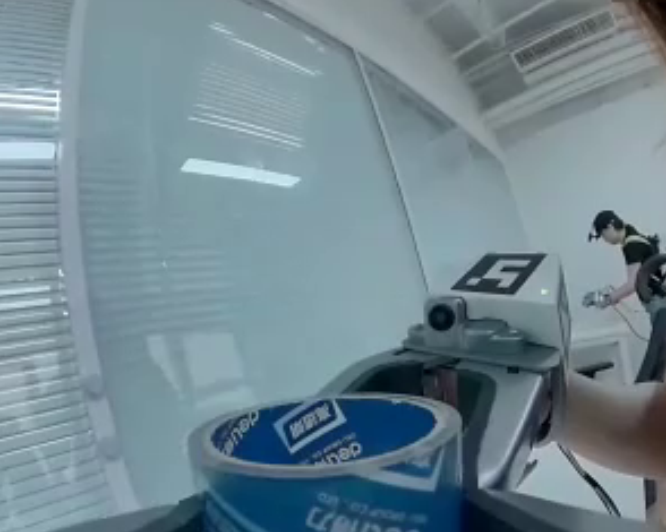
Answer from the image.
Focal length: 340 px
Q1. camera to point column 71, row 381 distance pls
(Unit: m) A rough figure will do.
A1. Roughly 0.43 metres

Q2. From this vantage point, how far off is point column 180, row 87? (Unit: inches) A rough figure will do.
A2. Roughly 30 inches

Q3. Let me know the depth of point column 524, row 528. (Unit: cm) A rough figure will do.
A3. Roughly 6 centimetres

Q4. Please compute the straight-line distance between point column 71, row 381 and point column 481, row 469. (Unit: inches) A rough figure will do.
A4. Roughly 23 inches

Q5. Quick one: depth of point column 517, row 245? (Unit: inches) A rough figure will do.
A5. Roughly 94 inches

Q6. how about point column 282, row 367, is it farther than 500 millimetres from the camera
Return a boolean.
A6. True

